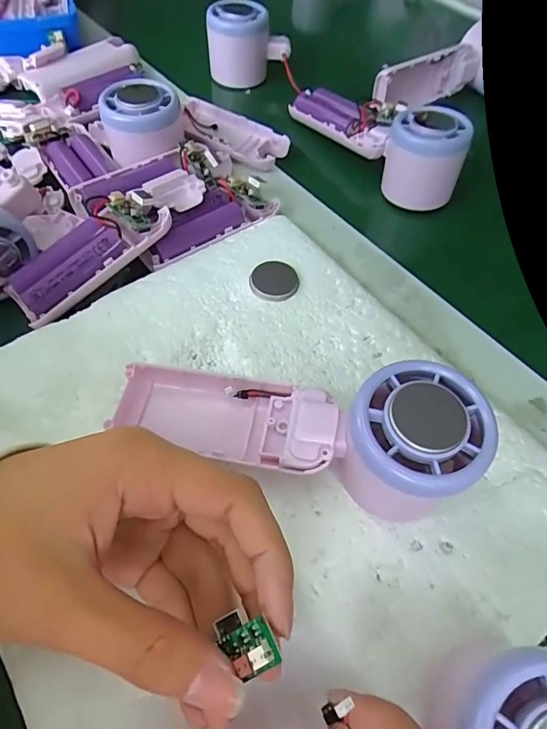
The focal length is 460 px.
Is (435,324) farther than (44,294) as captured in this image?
Yes

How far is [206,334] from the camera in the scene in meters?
0.26

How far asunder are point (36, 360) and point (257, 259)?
0.14m

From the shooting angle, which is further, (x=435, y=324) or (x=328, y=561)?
(x=435, y=324)

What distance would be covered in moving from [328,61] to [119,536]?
0.74 m

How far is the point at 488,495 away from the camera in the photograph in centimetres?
21.8

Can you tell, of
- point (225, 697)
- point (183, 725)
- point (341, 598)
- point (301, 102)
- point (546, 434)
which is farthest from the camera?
point (301, 102)

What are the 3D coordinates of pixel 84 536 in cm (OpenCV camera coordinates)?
(-6.0, 5.5, 14.5)

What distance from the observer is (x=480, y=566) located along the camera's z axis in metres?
0.20

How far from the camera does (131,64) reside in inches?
16.13

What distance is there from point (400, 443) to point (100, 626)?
116mm

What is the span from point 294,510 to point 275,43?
411 mm

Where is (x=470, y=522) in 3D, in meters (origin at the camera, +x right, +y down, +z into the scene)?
(0.091, 0.073, 0.211)

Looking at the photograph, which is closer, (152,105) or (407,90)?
(152,105)

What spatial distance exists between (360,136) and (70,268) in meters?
0.24

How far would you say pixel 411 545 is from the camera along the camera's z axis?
206 millimetres

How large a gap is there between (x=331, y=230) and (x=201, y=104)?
17.5 cm

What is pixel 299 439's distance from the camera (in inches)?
7.70

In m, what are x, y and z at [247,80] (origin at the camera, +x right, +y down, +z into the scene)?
(-0.025, -0.280, 0.449)

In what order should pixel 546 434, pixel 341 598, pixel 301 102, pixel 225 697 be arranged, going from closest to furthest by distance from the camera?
pixel 225 697 < pixel 341 598 < pixel 546 434 < pixel 301 102

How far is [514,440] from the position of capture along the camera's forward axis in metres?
0.23

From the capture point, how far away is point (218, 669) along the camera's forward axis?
5.48 inches

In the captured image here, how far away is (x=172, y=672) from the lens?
137mm
